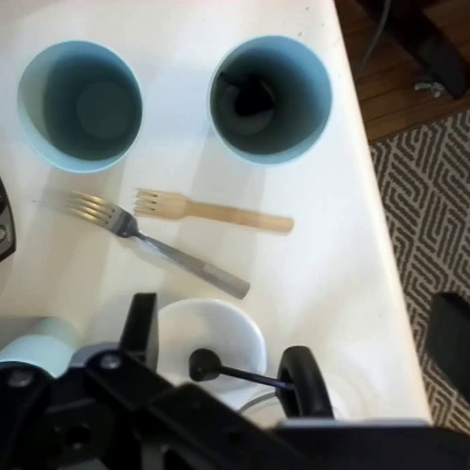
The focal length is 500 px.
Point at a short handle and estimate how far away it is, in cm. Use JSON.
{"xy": [227, 282], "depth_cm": 50.4}
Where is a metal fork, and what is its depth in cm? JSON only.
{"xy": [87, 206], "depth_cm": 48.6}
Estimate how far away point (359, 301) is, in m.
0.519
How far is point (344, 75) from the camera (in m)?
0.467
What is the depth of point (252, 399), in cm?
52.9
